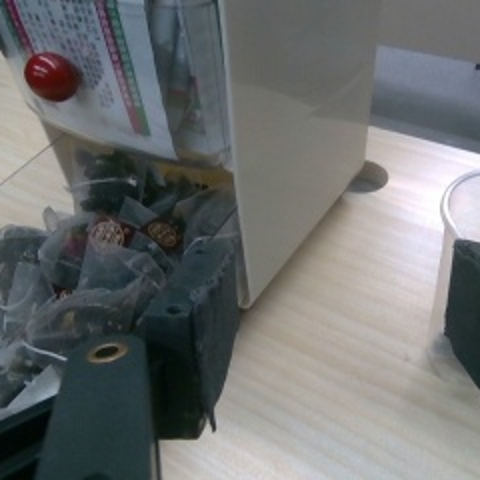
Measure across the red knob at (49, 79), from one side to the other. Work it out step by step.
Real span ≈ 1.6 cm
Edge pixels: (41, 97), (60, 57)
Span in the image = √((60 − 41)² + (97 − 57)²) = 44 px
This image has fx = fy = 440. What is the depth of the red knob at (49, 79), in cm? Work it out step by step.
Depth = focal length × real span / span in the image = 440 × 1.6 / 44 = 16.0 cm
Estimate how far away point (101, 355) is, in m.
0.066
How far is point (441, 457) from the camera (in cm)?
19.2
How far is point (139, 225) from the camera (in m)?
0.217
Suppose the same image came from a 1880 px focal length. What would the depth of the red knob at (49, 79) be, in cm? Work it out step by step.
Depth = focal length × real span / span in the image = 1880 × 1.6 / 44 = 68.4 cm
